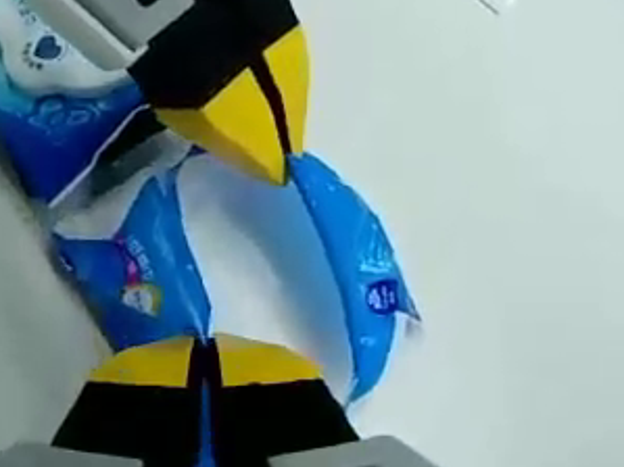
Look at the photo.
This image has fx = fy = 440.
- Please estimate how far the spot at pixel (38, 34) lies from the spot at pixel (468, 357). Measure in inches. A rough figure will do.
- about 11 inches
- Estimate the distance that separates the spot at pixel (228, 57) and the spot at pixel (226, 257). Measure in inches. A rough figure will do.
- about 4 inches
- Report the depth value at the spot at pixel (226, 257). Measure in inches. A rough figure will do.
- about 8 inches
